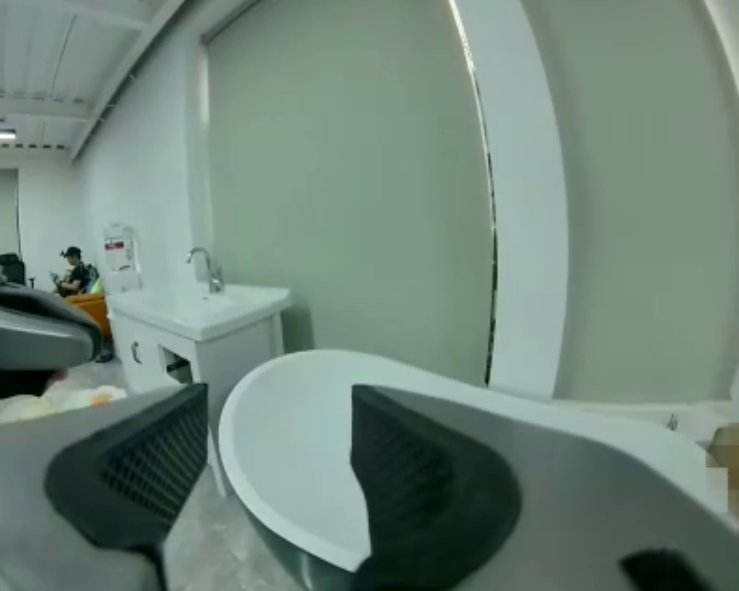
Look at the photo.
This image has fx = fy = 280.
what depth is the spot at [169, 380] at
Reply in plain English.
Relative to the camera, the spot at [169, 380] sits at a depth of 93.8cm.

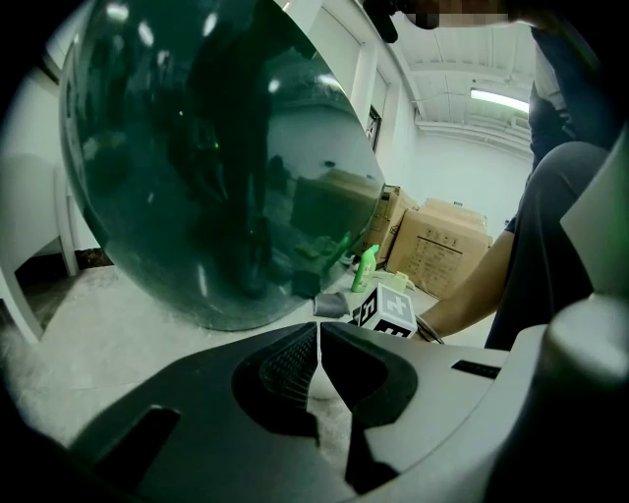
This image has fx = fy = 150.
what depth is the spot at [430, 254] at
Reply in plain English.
Relative to the camera, the spot at [430, 254] sits at a depth of 70.8cm.

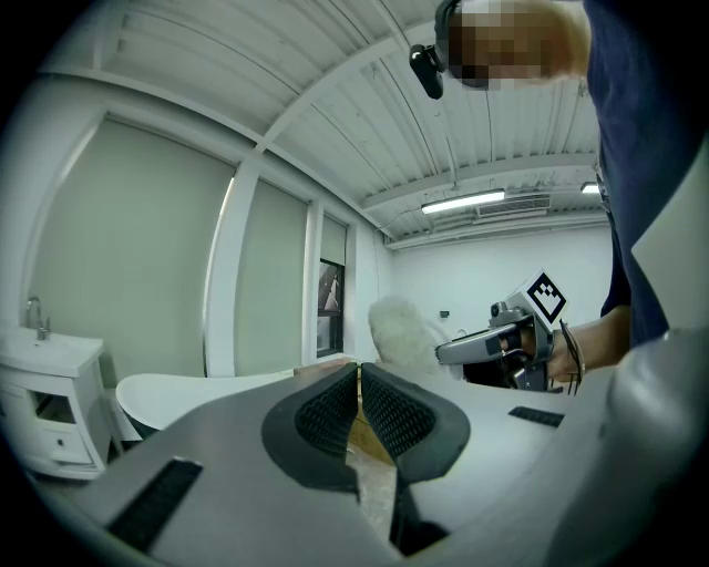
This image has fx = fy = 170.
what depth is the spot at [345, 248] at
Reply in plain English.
Relative to the camera, the spot at [345, 248] sits at a depth of 255.8cm.

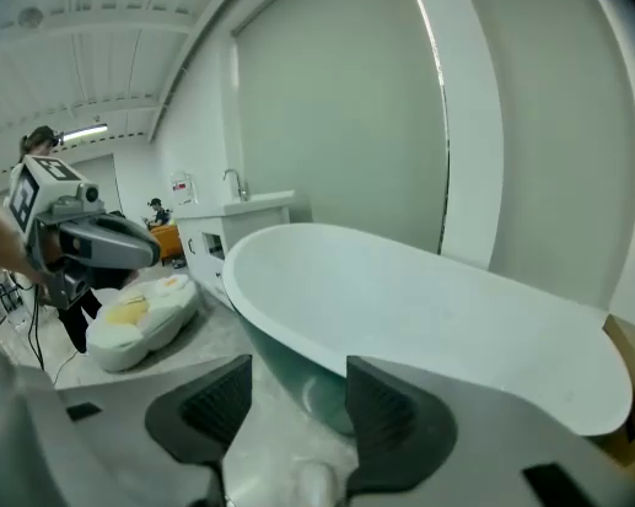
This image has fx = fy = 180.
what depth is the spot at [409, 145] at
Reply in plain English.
Relative to the camera, the spot at [409, 145] sits at a depth of 75.8cm.

